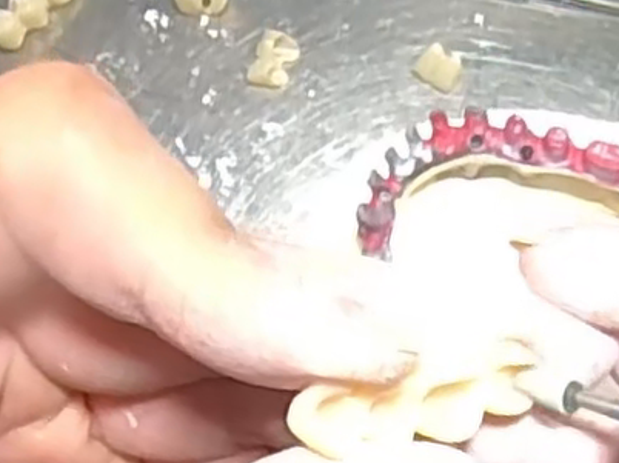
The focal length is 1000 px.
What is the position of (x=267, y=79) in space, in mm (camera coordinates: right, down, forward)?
(-9, -34, 223)

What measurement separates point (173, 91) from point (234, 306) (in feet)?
0.434

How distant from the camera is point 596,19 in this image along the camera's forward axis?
0.723ft

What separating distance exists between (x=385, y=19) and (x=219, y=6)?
38mm

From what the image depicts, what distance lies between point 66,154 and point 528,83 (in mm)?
137

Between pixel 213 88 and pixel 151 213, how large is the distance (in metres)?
0.124

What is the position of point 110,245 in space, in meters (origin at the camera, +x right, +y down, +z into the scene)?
(-0.020, 0.001, 0.106)

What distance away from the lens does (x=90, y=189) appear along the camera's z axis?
0.347 feet

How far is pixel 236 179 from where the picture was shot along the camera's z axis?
22.1cm

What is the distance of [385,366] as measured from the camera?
104 millimetres

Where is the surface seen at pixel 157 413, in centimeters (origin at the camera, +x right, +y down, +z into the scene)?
(-2.1, 2.5, 14.2)

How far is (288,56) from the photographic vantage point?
22.5 centimetres

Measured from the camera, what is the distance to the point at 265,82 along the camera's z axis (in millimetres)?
223

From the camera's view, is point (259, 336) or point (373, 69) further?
point (373, 69)

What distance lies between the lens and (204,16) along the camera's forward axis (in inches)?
9.09

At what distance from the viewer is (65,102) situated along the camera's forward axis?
0.357ft

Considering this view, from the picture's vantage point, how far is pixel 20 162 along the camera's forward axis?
0.349 feet

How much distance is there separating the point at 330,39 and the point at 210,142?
0.118ft
